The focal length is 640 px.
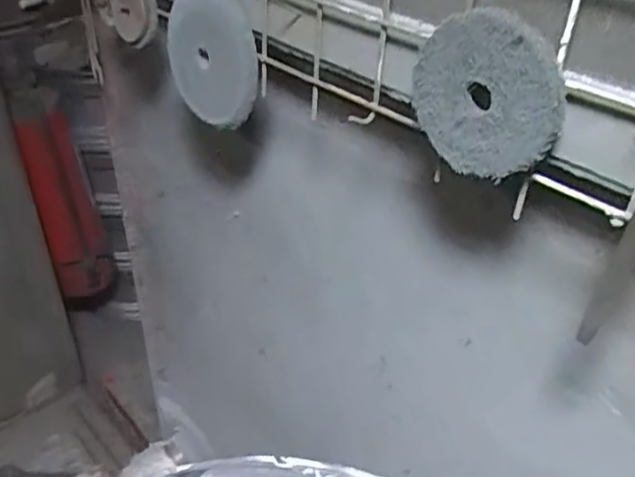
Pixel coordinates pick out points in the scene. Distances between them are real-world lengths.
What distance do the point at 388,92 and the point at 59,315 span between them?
1234mm

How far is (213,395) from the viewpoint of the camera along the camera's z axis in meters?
0.871

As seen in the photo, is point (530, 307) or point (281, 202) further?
point (281, 202)

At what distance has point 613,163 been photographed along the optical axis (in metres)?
0.314

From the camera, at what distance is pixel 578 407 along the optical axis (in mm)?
451

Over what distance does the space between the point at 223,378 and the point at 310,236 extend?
1.106 feet

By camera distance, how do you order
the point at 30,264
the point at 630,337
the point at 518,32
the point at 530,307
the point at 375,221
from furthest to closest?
the point at 30,264, the point at 375,221, the point at 530,307, the point at 630,337, the point at 518,32

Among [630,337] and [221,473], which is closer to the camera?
[221,473]

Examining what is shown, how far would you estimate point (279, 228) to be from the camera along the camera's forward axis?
62.2 centimetres

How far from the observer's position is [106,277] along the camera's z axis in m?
1.446

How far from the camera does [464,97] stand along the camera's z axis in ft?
1.118

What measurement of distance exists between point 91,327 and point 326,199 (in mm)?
1346

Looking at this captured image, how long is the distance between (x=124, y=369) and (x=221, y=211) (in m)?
1.231

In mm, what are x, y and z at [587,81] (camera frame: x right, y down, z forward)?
(132, -77, 315)

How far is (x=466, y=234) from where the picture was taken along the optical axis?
475 millimetres

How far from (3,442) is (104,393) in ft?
0.760

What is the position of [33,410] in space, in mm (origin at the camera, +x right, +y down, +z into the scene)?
(-646, 390, 1435)

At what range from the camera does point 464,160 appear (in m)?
0.352

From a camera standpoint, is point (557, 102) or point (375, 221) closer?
point (557, 102)

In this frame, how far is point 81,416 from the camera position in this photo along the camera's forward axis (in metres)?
1.451

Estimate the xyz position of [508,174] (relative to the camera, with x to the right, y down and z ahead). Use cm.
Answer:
(10.0, -3.4, 33.9)

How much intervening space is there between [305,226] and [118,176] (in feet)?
1.020

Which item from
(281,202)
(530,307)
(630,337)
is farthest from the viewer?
(281,202)
